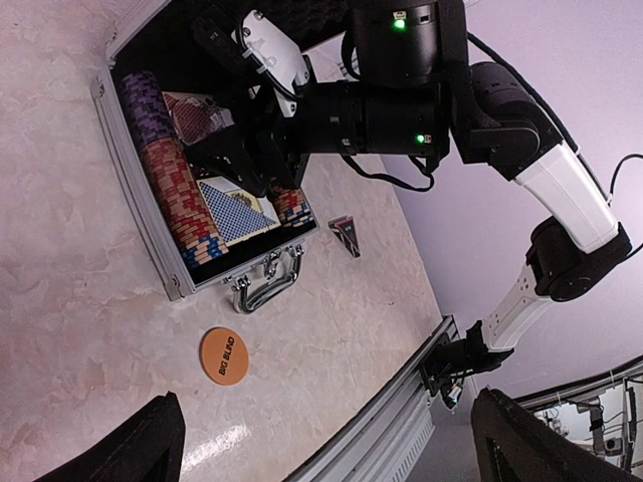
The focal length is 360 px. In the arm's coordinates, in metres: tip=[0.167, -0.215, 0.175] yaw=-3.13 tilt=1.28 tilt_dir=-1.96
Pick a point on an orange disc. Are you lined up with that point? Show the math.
Orange disc: pixel (224, 350)
Where the gripper would land if it went straight down: (112, 421)
Gap right in the image ≈ 0.085 m
Gap up in the image ≈ 0.077 m
Image right, in the arm's axes = (cos(yaw), sin(yaw)) = (cos(-3.13), sin(-3.13)) = (-1.000, -0.012)
Image up, in the arm's axes = (-sin(yaw), cos(yaw)) = (0.012, -1.000)
Move = gap right * image right + gap up * image up = 0.085 * (-1.000, -0.012) + 0.077 * (0.012, -1.000) = (-0.084, -0.078) m
New position = tip + move = (0.167, -0.215) + (-0.084, -0.078) = (0.083, -0.293) m
Length of the move = sqrt((-0.084)^2 + (-0.078)^2) = 0.115 m
Lined up (within 0.02 m)? 0.115 >= 0.02, so no
